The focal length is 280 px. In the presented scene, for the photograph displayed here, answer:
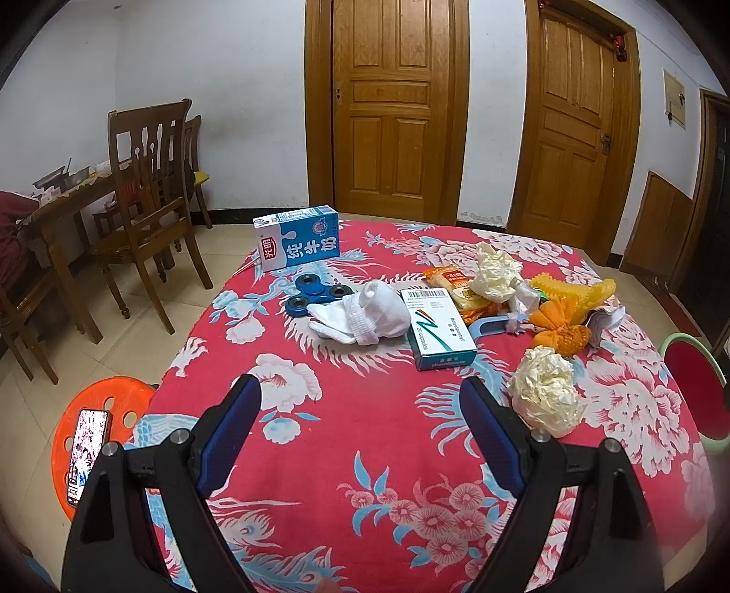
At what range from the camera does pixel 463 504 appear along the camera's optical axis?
0.131 m

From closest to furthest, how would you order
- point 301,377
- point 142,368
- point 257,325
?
point 301,377
point 257,325
point 142,368

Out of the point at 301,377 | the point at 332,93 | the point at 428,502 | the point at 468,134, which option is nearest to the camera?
the point at 428,502

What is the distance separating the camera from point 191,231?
1099mm

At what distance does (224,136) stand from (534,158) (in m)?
2.191

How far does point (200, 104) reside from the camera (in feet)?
4.657

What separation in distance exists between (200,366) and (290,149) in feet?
5.816

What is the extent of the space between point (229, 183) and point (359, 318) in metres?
2.082

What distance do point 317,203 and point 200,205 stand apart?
950 mm

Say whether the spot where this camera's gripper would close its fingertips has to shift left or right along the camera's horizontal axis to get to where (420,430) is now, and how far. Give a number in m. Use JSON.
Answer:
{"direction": "right", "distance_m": 0.042}

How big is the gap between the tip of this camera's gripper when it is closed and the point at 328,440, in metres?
0.077

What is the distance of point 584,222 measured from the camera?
167.2cm

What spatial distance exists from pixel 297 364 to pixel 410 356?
3.80 inches

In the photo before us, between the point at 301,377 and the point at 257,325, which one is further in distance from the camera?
the point at 257,325

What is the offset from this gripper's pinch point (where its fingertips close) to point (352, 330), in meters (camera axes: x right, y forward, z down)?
(-0.007, 0.100, -0.011)

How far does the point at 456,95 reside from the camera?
1.225 m

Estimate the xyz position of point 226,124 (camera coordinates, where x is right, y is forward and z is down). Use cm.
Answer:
(-96.2, 152.6, -125.4)

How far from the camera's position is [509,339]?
24.8 cm

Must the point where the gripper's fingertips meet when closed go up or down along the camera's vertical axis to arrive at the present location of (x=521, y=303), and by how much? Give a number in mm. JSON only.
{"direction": "up", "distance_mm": 33}

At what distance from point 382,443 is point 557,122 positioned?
2.205m

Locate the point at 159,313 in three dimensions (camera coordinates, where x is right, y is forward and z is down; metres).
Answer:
(-0.845, 0.950, 0.048)

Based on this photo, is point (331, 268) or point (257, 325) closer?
point (257, 325)

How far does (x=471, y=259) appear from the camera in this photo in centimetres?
38.0

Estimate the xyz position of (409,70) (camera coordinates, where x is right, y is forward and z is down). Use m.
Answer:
(0.314, 1.349, -1.503)

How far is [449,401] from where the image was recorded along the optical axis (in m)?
0.197

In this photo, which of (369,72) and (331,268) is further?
(369,72)

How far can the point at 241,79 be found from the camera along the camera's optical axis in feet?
4.285
